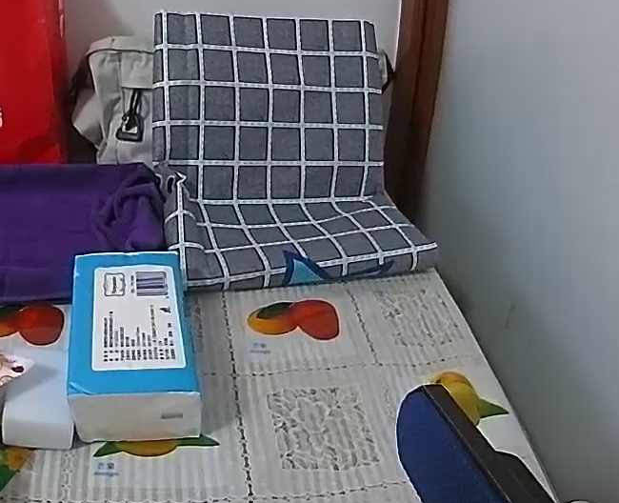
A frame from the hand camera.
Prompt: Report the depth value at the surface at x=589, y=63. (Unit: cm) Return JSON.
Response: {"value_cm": 52.4}

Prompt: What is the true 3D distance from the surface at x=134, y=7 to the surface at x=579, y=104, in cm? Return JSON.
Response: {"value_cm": 55.3}

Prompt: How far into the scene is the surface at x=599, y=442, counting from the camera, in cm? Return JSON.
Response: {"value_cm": 53.3}

